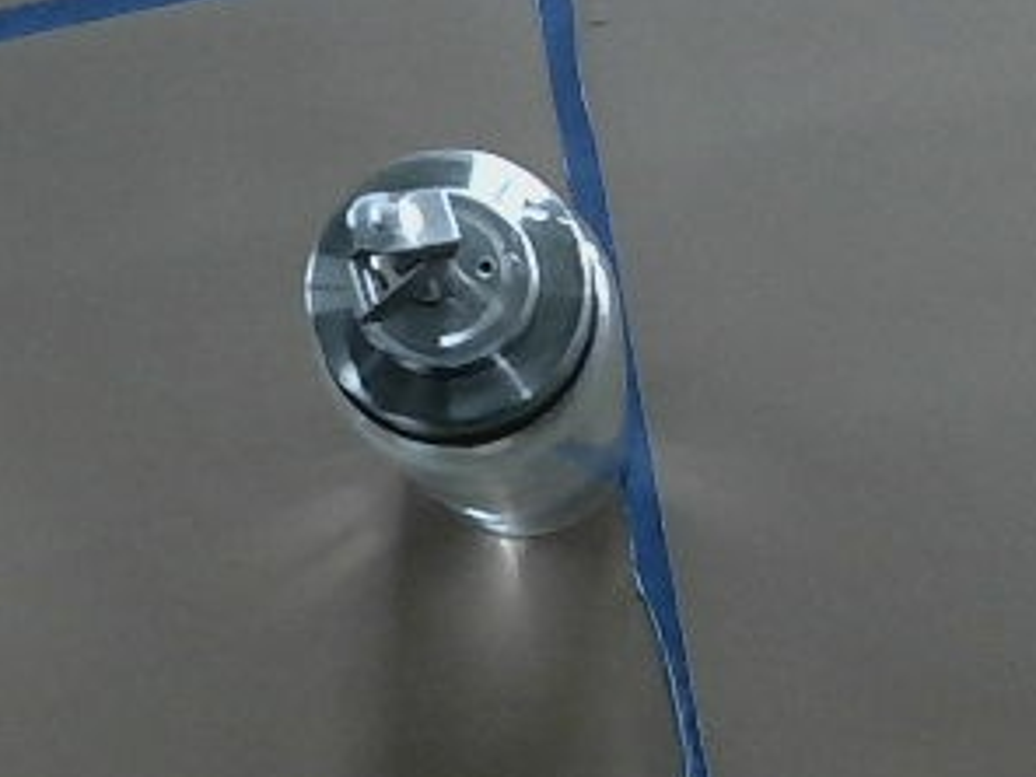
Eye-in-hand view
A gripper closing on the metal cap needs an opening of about 0.05 m.
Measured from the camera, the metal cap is 0.28 m away.
